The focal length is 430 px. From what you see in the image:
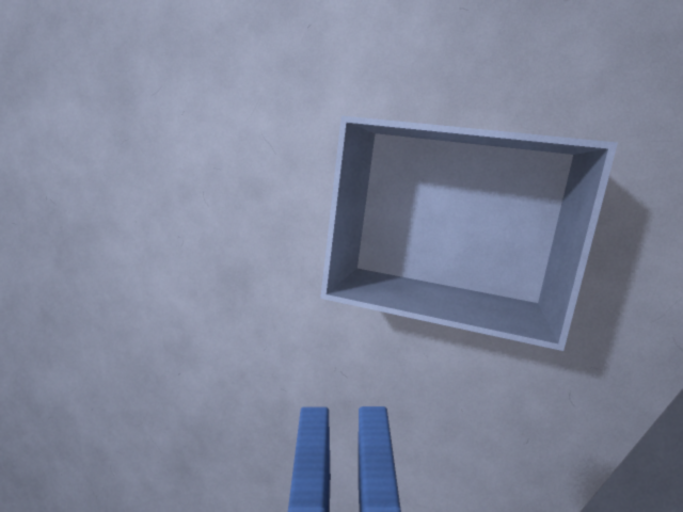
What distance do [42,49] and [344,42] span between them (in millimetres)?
267

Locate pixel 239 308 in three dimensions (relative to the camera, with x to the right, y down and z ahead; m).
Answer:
(-0.084, 0.044, 0.351)

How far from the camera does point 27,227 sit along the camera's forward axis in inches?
15.88

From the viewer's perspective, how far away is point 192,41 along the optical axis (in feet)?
1.047

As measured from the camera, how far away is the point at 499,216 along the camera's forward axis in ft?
0.907

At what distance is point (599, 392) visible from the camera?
0.282 m

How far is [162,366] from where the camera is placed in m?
0.387

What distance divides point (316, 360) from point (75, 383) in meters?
0.263

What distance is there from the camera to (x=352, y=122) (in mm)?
222

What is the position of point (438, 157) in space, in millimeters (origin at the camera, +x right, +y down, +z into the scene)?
(64, -65, 281)

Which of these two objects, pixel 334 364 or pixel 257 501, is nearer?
pixel 334 364

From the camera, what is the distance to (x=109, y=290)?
0.389 meters

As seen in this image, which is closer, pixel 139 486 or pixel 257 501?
pixel 257 501

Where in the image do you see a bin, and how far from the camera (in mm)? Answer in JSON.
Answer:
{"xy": [464, 225], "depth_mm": 284}

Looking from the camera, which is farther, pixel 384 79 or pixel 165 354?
pixel 165 354

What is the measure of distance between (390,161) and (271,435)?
250 millimetres

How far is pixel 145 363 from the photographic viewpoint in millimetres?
392

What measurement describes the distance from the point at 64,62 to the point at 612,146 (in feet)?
1.333
